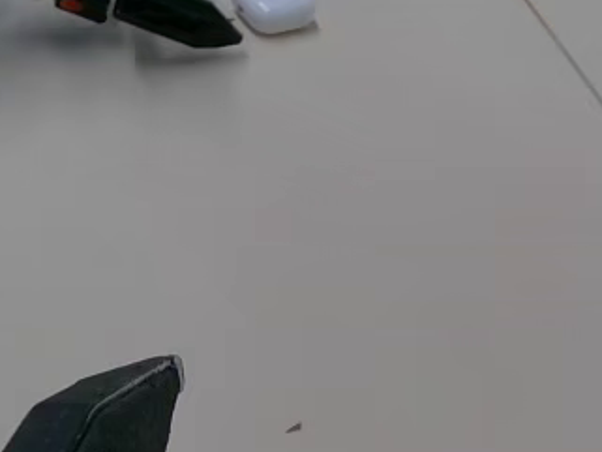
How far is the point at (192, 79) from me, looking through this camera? Approx. 43.5 cm.
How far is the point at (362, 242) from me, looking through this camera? Approx. 34.5 cm.
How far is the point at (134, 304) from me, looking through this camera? Approx. 31.3 cm.
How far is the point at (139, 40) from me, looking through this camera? Approx. 46.0 cm.
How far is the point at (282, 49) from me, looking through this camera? Approx. 46.5 cm.
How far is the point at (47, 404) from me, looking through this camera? Approx. 8.1 cm.
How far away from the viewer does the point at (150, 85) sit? Approx. 42.9 cm.
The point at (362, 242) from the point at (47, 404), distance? Approx. 27.0 cm.
